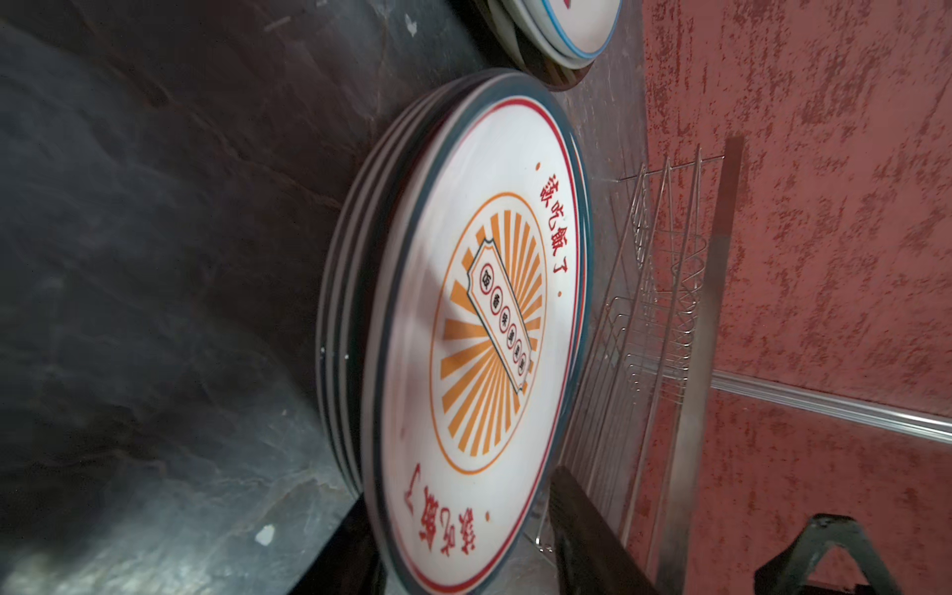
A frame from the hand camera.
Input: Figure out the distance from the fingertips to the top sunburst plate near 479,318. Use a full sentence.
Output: Measured from the fingertips, the top sunburst plate near 479,318 is 6.2 centimetres away.
